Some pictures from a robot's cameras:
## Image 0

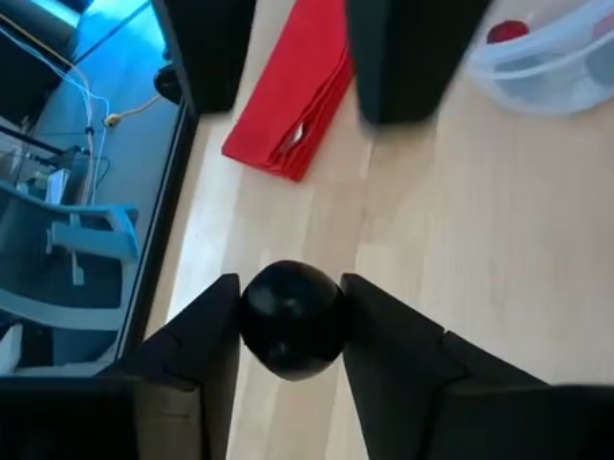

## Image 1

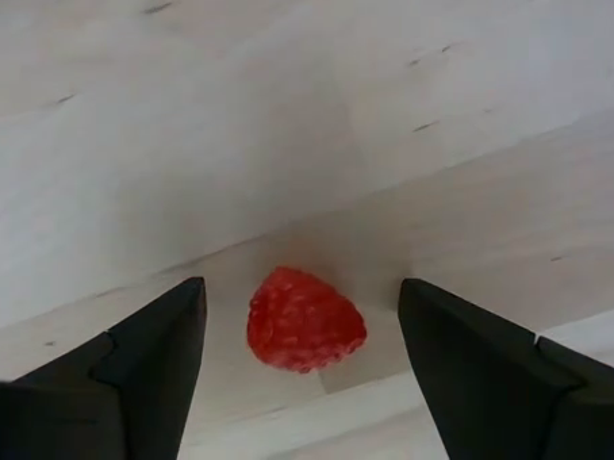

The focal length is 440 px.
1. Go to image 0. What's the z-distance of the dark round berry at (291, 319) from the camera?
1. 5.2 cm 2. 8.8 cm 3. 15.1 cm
2.
